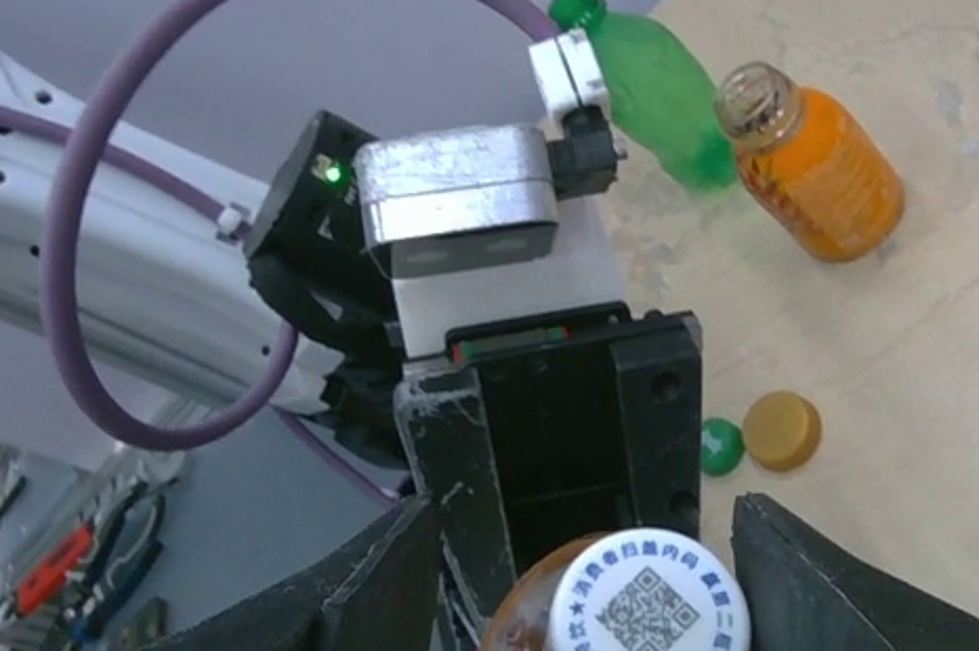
How wide is the small orange bottle located at column 816, row 173, for grasping purposes?
A: 13 cm B: 27 cm C: 58 cm D: 6 cm
-> D: 6 cm
Determine the distance from the green cap located at column 723, row 442 to the white cap located at column 648, row 624.
A: 36 cm B: 19 cm C: 10 cm
-> A: 36 cm
